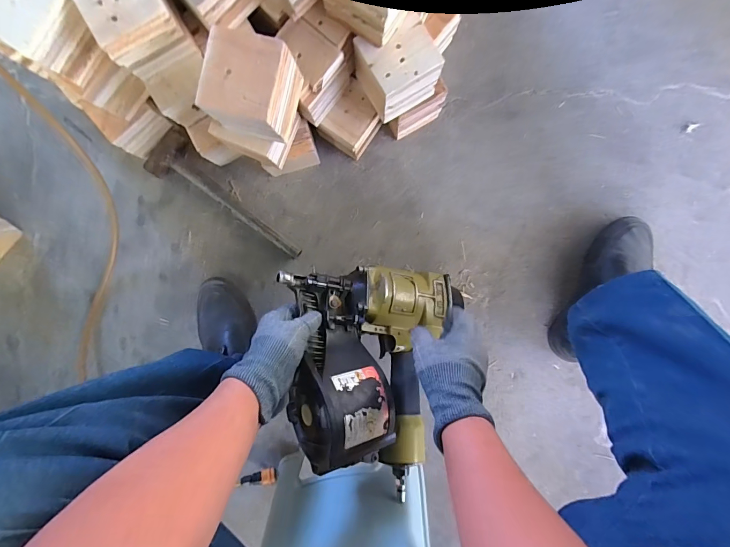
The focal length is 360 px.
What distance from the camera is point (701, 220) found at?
641 mm

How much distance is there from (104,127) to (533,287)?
0.80 metres

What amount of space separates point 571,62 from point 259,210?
0.64 meters

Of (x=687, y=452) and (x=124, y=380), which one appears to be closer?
(x=687, y=452)

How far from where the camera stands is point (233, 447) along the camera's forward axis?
1.097ft

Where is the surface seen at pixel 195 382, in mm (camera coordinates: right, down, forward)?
(-229, 148, 488)

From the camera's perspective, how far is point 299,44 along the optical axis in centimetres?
50.0

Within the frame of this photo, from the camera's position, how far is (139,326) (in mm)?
698

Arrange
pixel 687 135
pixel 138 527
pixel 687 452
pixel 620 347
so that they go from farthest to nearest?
1. pixel 687 135
2. pixel 620 347
3. pixel 687 452
4. pixel 138 527

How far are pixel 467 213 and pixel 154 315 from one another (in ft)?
2.05

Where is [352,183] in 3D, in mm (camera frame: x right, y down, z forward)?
(-23, -168, 677)

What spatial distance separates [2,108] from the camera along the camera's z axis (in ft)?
2.35

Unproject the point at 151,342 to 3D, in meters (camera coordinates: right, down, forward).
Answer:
(-0.411, 0.134, 0.696)

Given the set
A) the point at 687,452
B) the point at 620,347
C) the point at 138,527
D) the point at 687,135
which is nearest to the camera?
the point at 138,527

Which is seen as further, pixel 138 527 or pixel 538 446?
pixel 538 446

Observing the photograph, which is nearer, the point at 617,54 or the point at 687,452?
the point at 687,452

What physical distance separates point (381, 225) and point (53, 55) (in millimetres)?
516

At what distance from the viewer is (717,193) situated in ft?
2.10

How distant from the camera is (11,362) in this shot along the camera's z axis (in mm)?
708

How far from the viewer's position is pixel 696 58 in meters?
0.64

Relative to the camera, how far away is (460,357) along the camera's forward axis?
42.3 centimetres

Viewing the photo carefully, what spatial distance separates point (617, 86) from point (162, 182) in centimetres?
86.5

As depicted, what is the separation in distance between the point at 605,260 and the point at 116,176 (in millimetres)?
911
